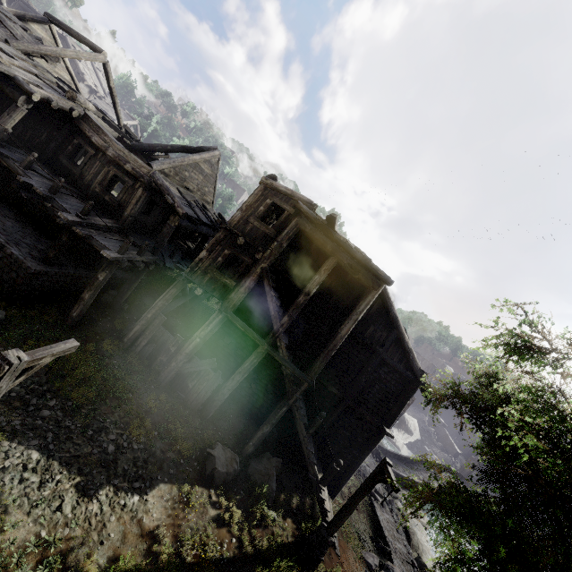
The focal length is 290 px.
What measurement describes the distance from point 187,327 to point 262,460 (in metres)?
8.15

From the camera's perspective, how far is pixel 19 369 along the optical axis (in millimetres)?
4648

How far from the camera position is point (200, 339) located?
39.9 ft

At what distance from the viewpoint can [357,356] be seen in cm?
1452

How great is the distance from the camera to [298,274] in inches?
569

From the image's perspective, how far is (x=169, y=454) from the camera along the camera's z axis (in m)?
10.2

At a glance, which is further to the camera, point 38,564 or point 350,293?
point 350,293

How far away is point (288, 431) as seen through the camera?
14.5 metres

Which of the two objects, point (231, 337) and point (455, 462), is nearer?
point (231, 337)

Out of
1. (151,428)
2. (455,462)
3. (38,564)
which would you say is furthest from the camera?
(455,462)

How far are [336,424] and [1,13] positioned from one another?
28.0 meters

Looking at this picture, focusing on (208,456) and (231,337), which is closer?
(208,456)

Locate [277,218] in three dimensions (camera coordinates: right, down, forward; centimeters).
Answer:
(-60, -440, 1867)

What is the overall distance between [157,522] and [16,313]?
860cm

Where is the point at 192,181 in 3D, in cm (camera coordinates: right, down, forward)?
(-563, -628, 1710)

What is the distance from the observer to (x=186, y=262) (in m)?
17.0

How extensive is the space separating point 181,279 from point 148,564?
8.86 m

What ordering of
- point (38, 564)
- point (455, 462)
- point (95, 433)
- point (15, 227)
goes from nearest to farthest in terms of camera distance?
point (38, 564) → point (95, 433) → point (15, 227) → point (455, 462)

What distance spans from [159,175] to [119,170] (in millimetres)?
1914

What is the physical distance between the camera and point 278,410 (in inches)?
484

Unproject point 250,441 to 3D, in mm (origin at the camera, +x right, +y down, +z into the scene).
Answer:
(-1554, 6688, 12322)

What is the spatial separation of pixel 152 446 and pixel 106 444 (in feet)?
4.89

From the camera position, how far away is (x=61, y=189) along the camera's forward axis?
12.4 m
